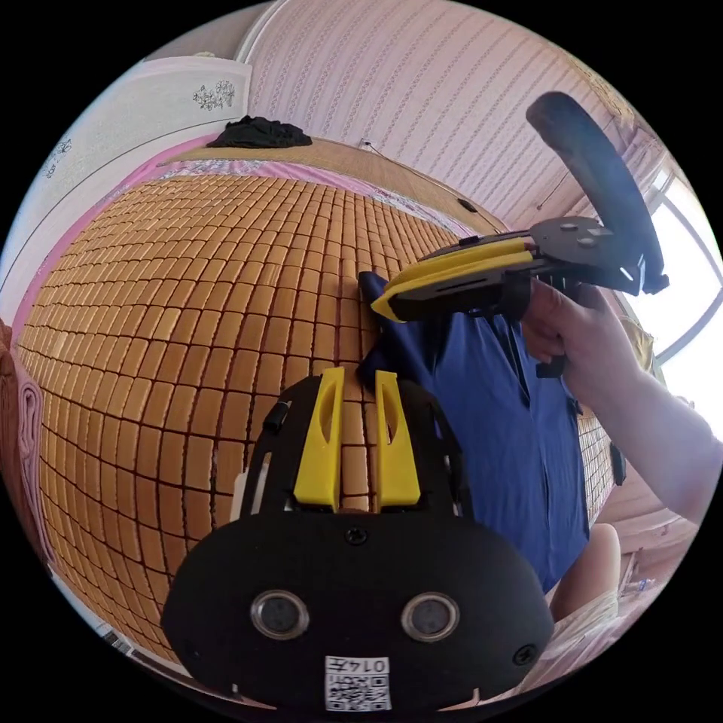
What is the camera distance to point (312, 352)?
21.6 centimetres

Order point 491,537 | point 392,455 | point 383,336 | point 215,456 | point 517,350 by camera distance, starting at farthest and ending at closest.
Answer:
point 517,350, point 383,336, point 215,456, point 392,455, point 491,537

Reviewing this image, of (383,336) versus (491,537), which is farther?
(383,336)

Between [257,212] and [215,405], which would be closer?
[215,405]

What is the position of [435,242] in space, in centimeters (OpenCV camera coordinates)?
(18.9, -32.7, 48.1)

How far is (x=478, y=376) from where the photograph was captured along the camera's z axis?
0.289m

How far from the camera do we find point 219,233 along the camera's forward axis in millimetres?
245

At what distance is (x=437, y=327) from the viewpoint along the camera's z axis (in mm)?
291

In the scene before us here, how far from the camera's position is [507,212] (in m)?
1.395

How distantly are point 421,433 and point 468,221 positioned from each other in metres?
1.109

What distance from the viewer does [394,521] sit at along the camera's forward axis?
49 millimetres

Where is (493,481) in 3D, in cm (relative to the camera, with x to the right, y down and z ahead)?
(16.7, 14.5, 21.9)

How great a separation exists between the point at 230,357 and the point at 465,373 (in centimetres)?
29.0

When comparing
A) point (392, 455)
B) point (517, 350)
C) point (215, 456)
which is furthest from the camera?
point (517, 350)

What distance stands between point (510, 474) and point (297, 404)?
0.303 meters

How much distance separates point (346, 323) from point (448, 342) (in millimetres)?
145

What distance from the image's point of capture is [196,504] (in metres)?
0.115

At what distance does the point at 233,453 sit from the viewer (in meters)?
0.146

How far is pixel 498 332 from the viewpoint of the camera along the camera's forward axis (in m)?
0.373

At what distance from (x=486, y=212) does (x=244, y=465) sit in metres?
2.077

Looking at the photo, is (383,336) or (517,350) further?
(517,350)

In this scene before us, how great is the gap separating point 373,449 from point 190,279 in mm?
292

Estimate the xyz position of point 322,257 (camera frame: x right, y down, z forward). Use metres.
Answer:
(-0.061, -0.165, 0.288)
